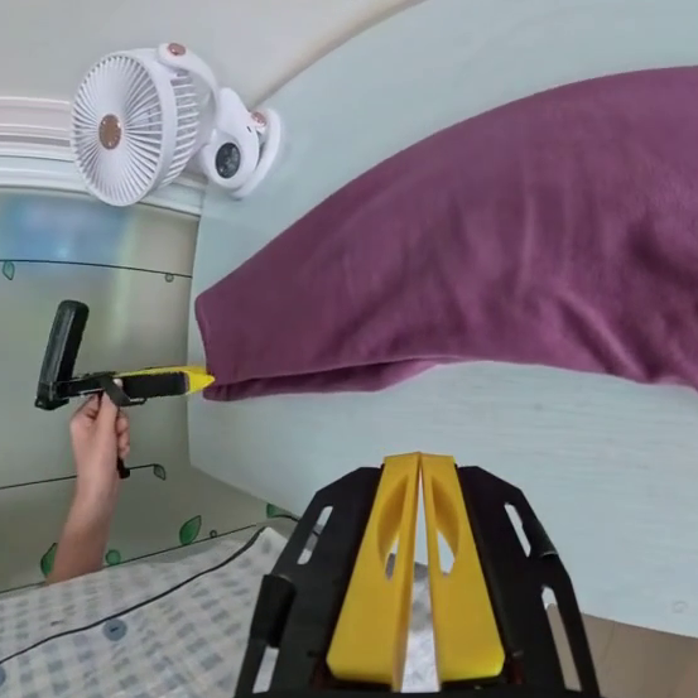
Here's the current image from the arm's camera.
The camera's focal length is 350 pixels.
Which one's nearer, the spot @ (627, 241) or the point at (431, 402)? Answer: spot @ (627, 241)
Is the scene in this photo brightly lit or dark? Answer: The scene is brightly lit.
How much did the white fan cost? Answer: The photo can't tell us what the fan cost.
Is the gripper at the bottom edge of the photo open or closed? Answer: It is closed.
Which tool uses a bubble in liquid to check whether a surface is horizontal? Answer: A spirit level
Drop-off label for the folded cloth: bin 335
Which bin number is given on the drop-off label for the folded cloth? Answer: The label gives bin number 335.
